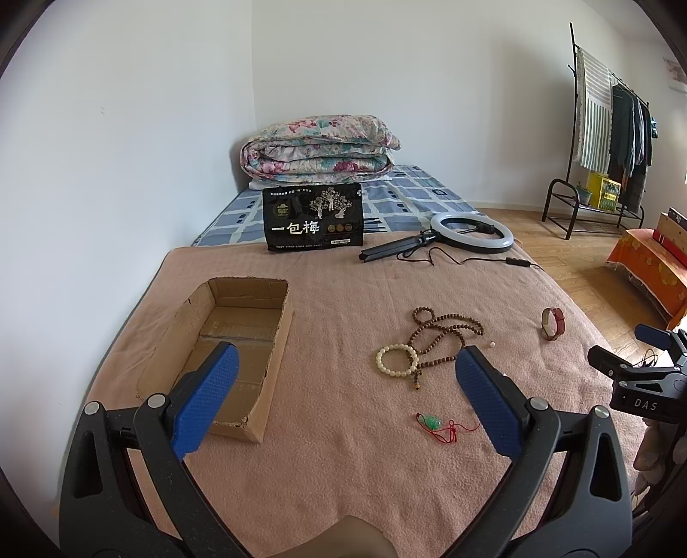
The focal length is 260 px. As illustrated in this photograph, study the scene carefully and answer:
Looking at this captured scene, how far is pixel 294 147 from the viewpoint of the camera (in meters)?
1.100

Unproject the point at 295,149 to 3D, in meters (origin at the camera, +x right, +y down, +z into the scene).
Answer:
(-0.222, -0.552, 1.104)

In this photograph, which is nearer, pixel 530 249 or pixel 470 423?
pixel 470 423

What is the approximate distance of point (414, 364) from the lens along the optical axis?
341 millimetres

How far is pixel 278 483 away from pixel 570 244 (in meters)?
2.009

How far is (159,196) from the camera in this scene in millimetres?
566

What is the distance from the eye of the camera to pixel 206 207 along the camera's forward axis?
0.854 metres

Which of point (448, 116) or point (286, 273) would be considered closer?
point (286, 273)

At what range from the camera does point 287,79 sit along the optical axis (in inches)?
50.51

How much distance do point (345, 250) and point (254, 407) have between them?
0.451 metres

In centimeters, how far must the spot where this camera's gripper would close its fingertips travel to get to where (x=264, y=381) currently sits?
18.1

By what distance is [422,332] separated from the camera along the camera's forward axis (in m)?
0.402

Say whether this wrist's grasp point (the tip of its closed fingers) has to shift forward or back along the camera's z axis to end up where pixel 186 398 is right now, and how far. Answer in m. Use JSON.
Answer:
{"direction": "back", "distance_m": 0.062}

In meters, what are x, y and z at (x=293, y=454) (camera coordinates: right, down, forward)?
(-0.057, 0.209, 0.244)

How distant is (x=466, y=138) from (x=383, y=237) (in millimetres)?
1403

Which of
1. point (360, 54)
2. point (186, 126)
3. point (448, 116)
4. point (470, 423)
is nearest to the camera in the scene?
point (470, 423)

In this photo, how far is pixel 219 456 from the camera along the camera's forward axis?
0.759 ft

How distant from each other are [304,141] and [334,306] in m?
0.905

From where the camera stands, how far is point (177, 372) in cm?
31.7

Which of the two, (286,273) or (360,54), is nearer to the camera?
(286,273)

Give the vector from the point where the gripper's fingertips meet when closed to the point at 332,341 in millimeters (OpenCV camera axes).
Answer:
(-17, 73, 264)

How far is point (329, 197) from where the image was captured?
1.969ft

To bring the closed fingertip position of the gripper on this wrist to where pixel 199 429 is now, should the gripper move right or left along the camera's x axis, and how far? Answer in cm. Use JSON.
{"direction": "left", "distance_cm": 5.0}

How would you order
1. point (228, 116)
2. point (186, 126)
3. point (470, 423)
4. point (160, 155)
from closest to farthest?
point (470, 423), point (160, 155), point (186, 126), point (228, 116)

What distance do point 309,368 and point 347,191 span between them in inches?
16.29

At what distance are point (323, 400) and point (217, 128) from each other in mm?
1081

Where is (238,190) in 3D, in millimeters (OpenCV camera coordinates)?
(-518, -393, 1187)
